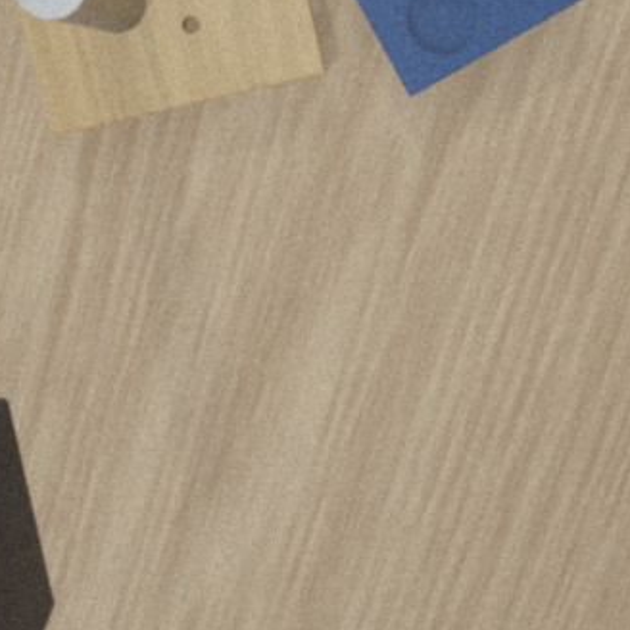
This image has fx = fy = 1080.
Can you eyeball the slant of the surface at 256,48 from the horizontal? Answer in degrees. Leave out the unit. 0
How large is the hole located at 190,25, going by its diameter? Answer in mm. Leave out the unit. 6
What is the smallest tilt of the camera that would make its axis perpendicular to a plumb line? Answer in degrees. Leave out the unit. 78
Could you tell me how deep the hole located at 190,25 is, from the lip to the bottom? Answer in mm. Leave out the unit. 7
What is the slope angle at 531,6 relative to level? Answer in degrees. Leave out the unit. 0
